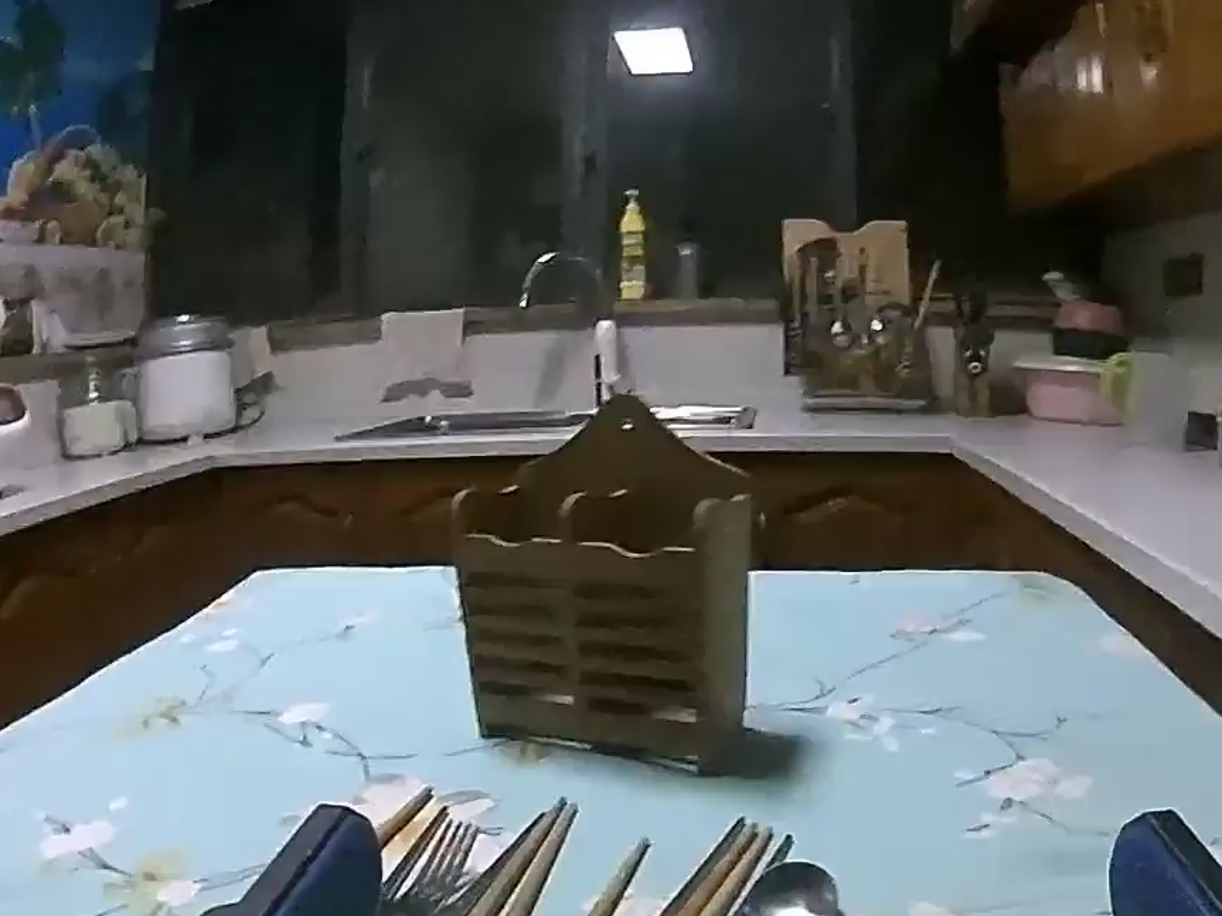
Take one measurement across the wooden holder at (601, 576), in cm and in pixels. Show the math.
Physical span ~ 18.9 cm
Edges: (592, 746), (609, 403)
Apparent span = sqrt((609 - 592)**2 + (746 - 403)**2) = 343 px
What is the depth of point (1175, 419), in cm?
129.2
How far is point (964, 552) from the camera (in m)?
1.39
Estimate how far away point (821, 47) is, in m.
1.95
